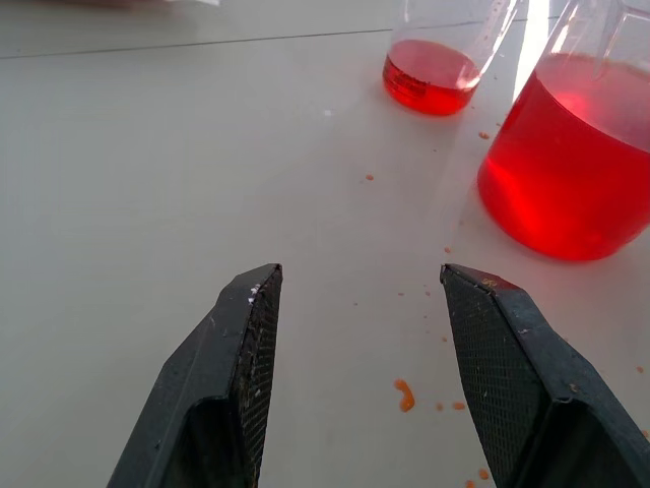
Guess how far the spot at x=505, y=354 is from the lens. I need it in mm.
70 mm
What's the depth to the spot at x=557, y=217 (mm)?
186 mm
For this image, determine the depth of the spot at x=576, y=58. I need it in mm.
168 mm
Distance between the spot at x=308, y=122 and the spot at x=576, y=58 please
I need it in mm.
142 mm
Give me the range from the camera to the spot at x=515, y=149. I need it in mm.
189 mm
